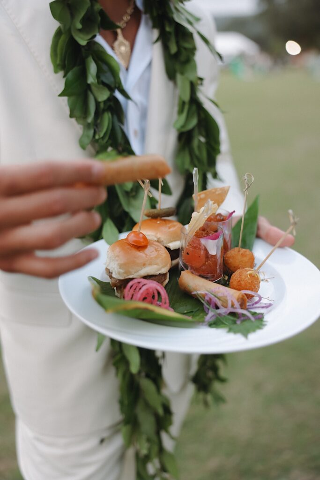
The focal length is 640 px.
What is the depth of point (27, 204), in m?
0.450
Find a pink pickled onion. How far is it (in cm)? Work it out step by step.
Pixel: (146, 292)
Edges: (125, 286), (168, 299)
Apparent size = √((168 − 125)² + (299 − 286)²) = 45 px
Real size ≈ 4.0 cm
Distance = focal length × real size / apparent size = 640 × 4.0 / 45 = 56.9 cm
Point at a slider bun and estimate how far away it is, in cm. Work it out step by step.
Pixel: (137, 259)
Edges: (106, 260), (171, 259)
Apparent size = √((171 − 106)² + (260 − 259)²) = 65 px
Real size ≈ 6.0 cm
Distance = focal length × real size / apparent size = 640 × 6.0 / 65 = 59.1 cm
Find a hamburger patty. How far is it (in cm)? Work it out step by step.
Pixel: (126, 281)
Edges: (110, 280), (166, 277)
Apparent size = √((166 − 110)² + (280 − 277)²) = 56 px
Real size ≈ 5.3 cm
Distance = focal length × real size / apparent size = 640 × 5.3 / 56 = 60.6 cm
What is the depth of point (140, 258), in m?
0.595
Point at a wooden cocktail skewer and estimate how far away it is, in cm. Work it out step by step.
Pixel: (246, 190)
Edges: (239, 247), (249, 174)
Apparent size = √((249 − 239)² + (247 − 174)²) = 74 px
Real size ≈ 7.2 cm
Distance = focal length × real size / apparent size = 640 × 7.2 / 74 = 62.3 cm
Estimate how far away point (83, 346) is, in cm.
73.4
